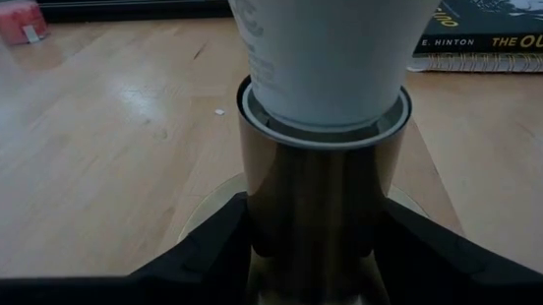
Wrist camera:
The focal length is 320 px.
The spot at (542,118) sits 19.2 centimetres from the camera.
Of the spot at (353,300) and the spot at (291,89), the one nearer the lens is the spot at (291,89).
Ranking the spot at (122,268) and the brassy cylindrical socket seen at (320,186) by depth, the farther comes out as the spot at (122,268).
